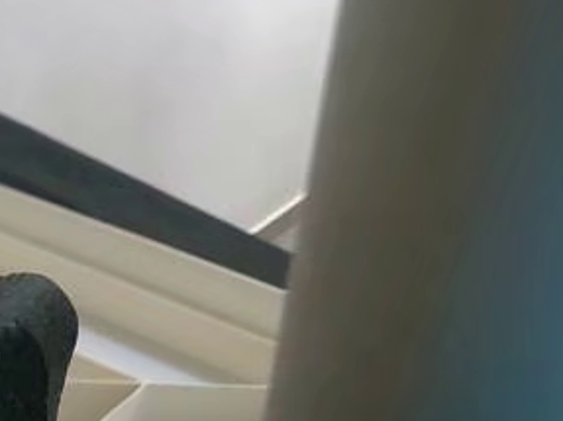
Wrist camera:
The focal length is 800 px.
### Find which of pixel (481,28) and pixel (0,298) lies farther from the camera.
a: pixel (0,298)
b: pixel (481,28)
a

### Find which of pixel (495,28) and pixel (6,386) lies farther from the camera.
a: pixel (6,386)
b: pixel (495,28)
a

### How far into the scene is pixel (477,304), counting from the camera?
a: 2.7 centimeters
b: 5.8 centimeters
b

